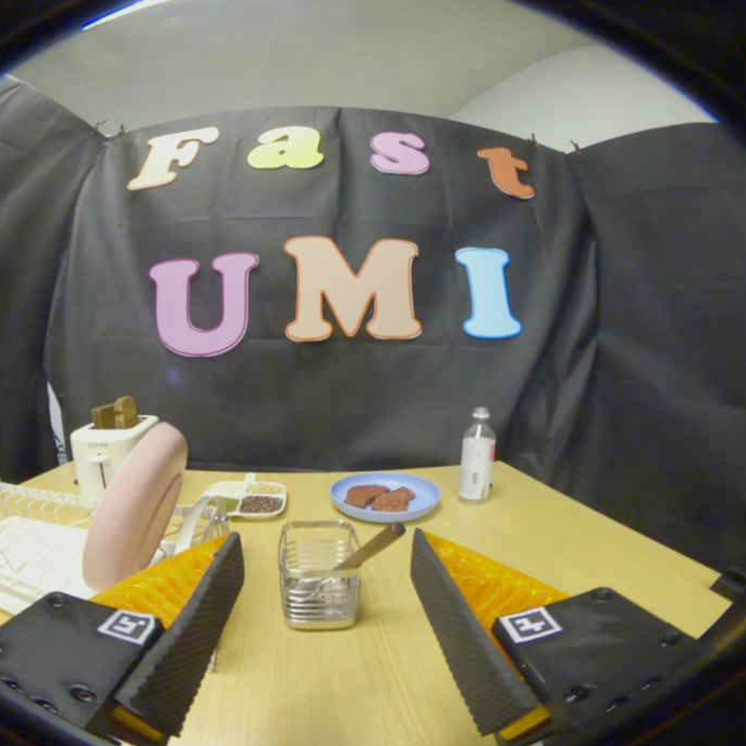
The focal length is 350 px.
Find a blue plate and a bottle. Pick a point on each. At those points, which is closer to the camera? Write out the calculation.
Blue plate: pixel (395, 481), depth: about 72.3 cm
Bottle: pixel (481, 443), depth: about 61.9 cm
Comparison: 61.9 < 72.3
Closer to the camera: bottle
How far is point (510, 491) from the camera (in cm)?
68.6
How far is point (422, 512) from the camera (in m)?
0.550
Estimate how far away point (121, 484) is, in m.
0.211
